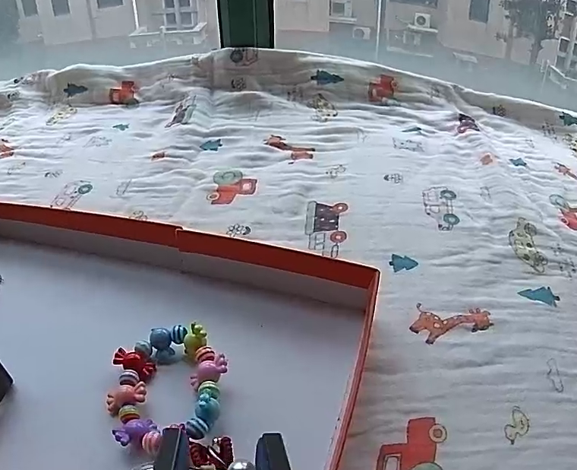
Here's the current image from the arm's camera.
excess range of the spot at (x=146, y=123) relative to the spot at (x=156, y=294):
175 mm
camera range to the spot at (x=134, y=455):
183 mm
the spot at (x=378, y=103) range from camera:
472 mm
straight-line distance the spot at (x=187, y=404) to the spot at (x=261, y=181):
196 mm
